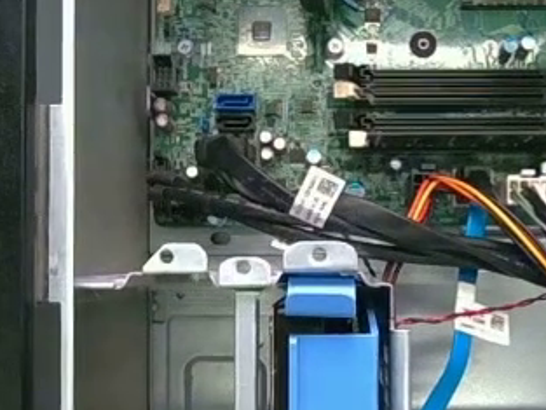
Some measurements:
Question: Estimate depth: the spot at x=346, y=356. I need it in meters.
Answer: 0.162 m

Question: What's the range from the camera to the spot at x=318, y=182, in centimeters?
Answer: 23.4 cm

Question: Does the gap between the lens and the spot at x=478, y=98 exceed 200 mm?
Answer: yes

